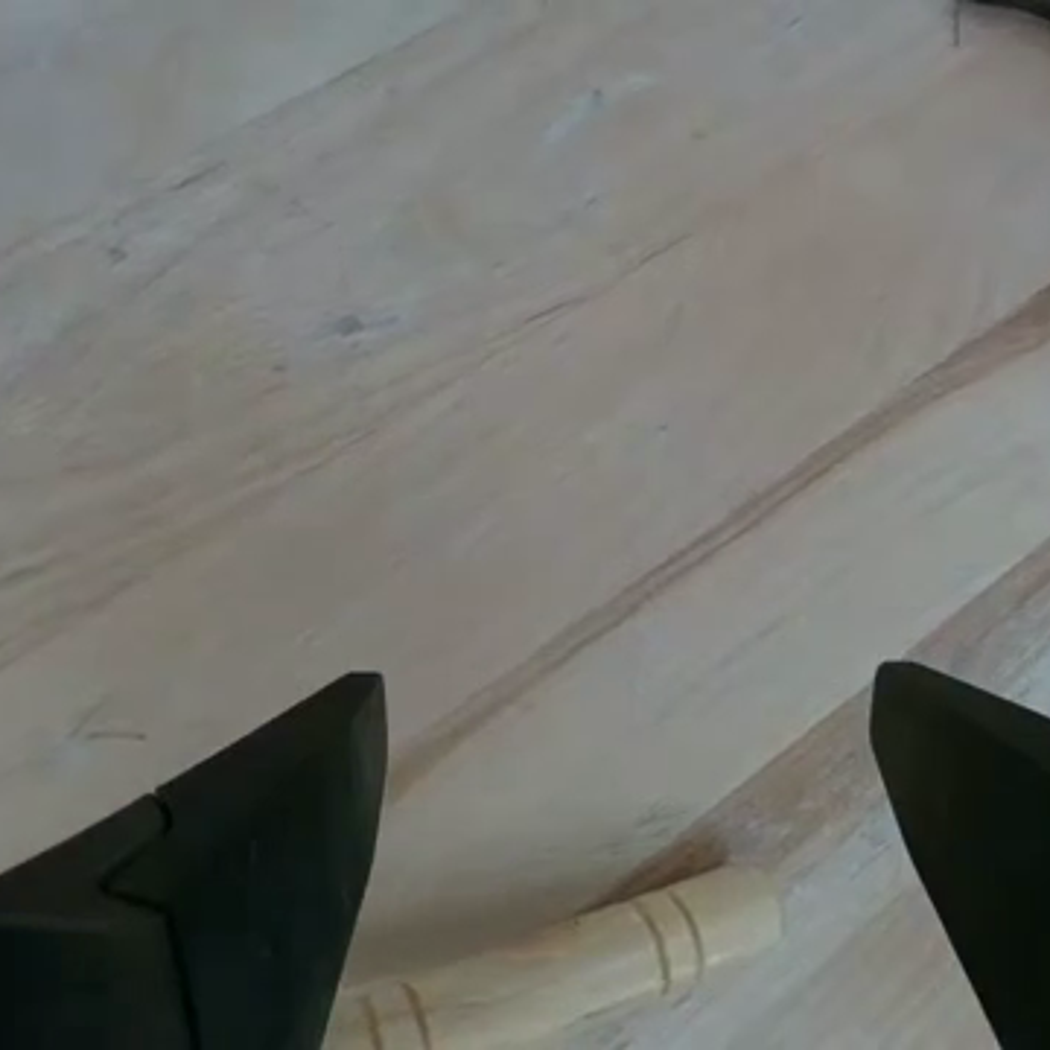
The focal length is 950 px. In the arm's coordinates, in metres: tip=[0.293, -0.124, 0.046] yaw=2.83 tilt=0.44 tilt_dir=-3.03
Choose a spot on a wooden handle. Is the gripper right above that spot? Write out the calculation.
Wooden handle: pixel (622, 958)
Where the gripper would land: (472, 599)
Offset right in the image ≈ 0.019 m
Offset up in the image ≈ -0.060 m
Image right, in the arm's axes = (cos(yaw), sin(yaw)) = (cos(2.83), sin(2.83)) = (-0.952, 0.307)
Image up, in the arm's axes = (-sin(yaw), cos(yaw)) = (-0.307, -0.952)
Move = offset right · image right + offset up · image up = 0.019 · (-0.952, 0.307) + (-0.060) · (-0.307, -0.952) = (0.000, 0.063) m
Goal = tip + move = (0.293, -0.124) + (0.000, 0.063) = (0.293, -0.061) m
Distance to move = √(0.000² + 0.063²) = 0.063 m
Lined up (within 0.02 m)? 0.063 ≥ 0.02, so no
